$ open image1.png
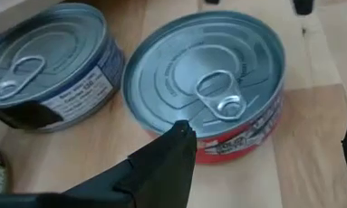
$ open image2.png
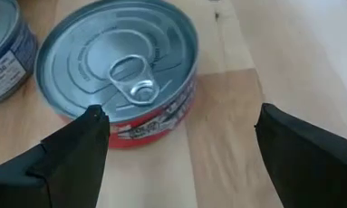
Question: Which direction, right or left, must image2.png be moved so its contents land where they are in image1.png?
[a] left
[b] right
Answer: b

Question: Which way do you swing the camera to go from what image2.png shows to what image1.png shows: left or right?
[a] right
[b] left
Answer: b

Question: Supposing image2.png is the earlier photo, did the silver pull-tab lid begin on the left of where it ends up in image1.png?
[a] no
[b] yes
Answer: b

